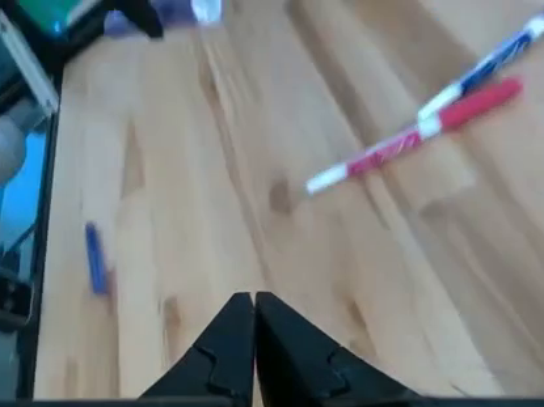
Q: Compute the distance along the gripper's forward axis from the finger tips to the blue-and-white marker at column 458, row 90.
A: Roughly 18.1 cm
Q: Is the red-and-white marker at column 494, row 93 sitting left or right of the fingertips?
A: Right
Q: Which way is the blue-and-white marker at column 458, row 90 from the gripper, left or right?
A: Right
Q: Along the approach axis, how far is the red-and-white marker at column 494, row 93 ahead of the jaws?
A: Roughly 16.5 cm
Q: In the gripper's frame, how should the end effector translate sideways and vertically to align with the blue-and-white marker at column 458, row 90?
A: 14.0 cm to the right / 4.8 cm up
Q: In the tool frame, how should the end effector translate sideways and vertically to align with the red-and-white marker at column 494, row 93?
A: 15.4 cm to the right / 4.7 cm up
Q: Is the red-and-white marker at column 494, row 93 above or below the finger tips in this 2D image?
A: Above
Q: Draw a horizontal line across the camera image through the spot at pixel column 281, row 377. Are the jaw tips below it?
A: No
